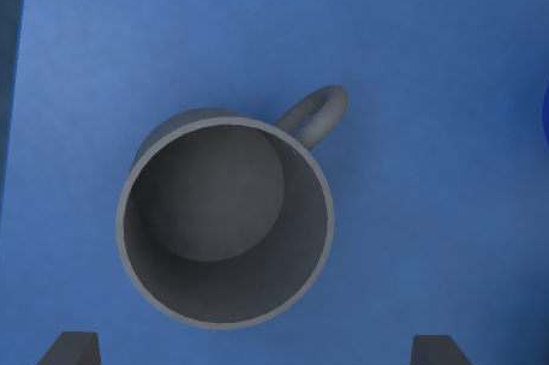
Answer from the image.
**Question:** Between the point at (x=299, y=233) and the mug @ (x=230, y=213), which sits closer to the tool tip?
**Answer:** point at (x=299, y=233)

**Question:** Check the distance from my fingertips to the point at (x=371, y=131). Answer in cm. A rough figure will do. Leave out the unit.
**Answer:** 22

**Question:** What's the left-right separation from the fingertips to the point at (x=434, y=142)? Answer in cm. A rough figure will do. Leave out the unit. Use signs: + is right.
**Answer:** 11

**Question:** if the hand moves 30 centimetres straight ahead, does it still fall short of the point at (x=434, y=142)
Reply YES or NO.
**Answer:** NO.

